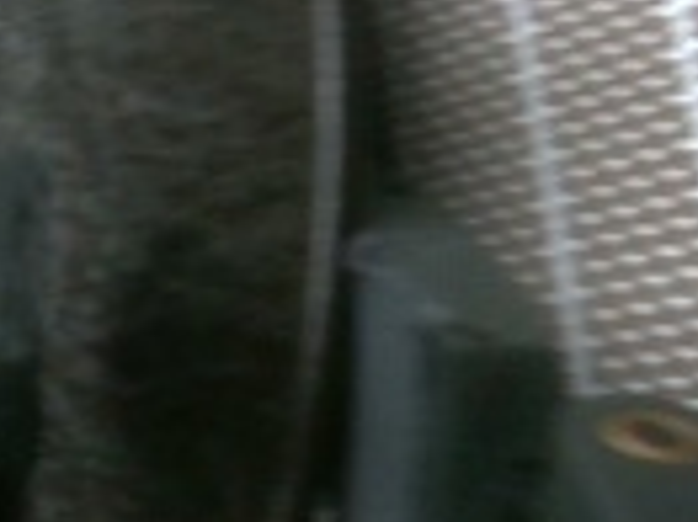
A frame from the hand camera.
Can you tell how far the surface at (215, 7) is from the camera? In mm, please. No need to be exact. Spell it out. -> Ninety-four millimetres.
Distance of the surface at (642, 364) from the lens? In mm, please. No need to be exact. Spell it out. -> One hundred two millimetres.
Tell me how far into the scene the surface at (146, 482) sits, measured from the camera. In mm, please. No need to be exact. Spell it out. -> Ninety-two millimetres.
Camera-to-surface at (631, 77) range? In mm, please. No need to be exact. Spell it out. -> One hundred five millimetres.
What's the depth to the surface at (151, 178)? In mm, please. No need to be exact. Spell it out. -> Ninety-five millimetres.
